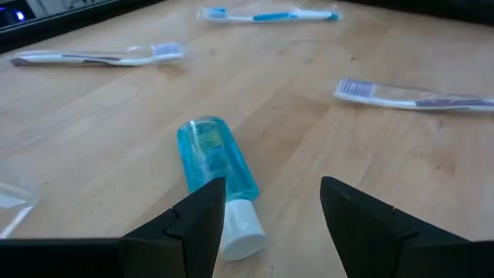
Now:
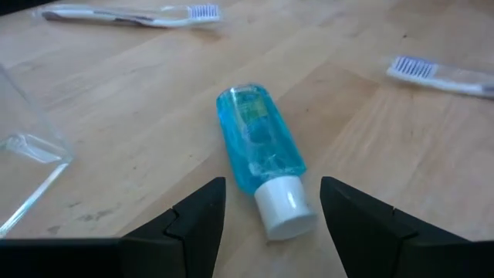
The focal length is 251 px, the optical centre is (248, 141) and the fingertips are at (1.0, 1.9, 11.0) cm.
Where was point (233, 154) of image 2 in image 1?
[192, 182]
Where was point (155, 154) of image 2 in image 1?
[120, 189]
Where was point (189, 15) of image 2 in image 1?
[153, 53]
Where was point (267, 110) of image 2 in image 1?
[222, 140]
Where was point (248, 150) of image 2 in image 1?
[204, 177]
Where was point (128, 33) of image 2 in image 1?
[96, 73]
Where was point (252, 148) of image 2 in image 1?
[209, 175]
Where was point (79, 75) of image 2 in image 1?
[47, 117]
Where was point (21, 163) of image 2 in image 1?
out of view
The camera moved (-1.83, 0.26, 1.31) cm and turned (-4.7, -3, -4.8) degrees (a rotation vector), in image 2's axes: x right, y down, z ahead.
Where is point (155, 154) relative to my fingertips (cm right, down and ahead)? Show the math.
In image 1: (120, 189)
Lens distortion: small, but the shift is too small to rely on once the turn is undone
Estimated depth ≈ 14.4 cm
Right of the camera = (x - centre x) × depth / focal length = (155 - 248) × 14.4 / 251 = -5.3 cm
Down from the camera = (y - centre y) × depth / focal length = (154 - 141) × 14.4 / 251 = 0.7 cm
Offset = (right, down, depth) - fingertips = (-5.3, 0.7, 14.4) - (1.0, 1.9, 11.0) = (-6.3, -1.2, 3.4) cm
Between the fingers? no
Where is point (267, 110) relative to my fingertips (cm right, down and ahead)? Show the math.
In image 1: (222, 140)
Lens distortion: small
With the camera's turn undone = (222, 140) rotated by (4.7, 3, 4.8) degrees = (236, 118)
Parallax in x = 236 - 267 = -31 px
Pixels from centre = 236 - 248 = -12 px
Depth = (focal length × move right - pixels from centre × move ahead) / parallax = (251 × (-1.83) - (-12) × 1.31) / (-31) = (-459.33 - (-15.72)) / (-31) = -443.61 / (-31) = 14.3 cm
Right of the camera = (x - centre x) × depth / focal length = (267 - 248) × 14.3 / 251 = 1.1 cm
Down from the camera = (y - centre y) × depth / focal length = (110 - 141) × 14.3 / 251 = -1.8 cm
Offset = (right, down, depth) - fingertips = (1.1, -1.8, 14.3) - (1.0, 1.9, 11.0) = (0.1, -3.7, 3.3) cm
Between the fingers? no
